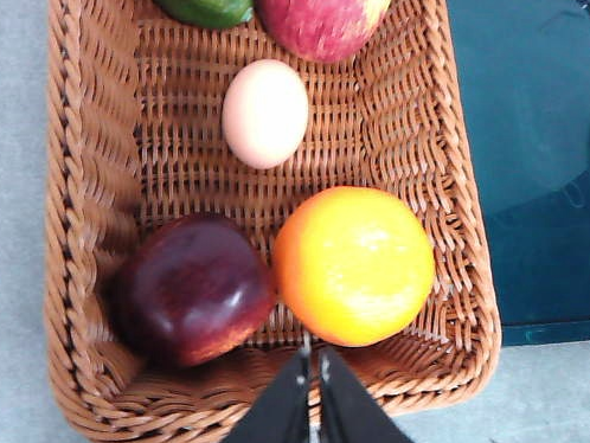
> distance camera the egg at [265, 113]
The egg at [265, 113] sits about 26.7 cm away.
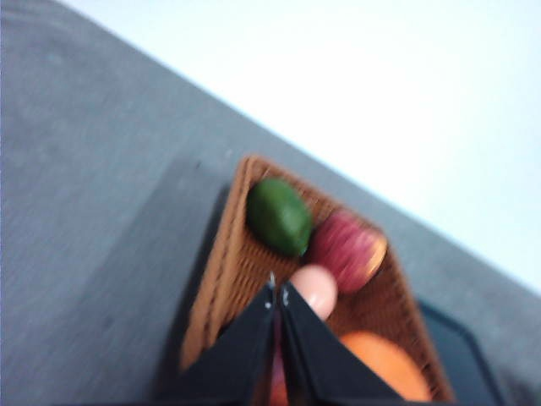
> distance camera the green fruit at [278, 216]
The green fruit at [278, 216] sits about 36.4 cm away.
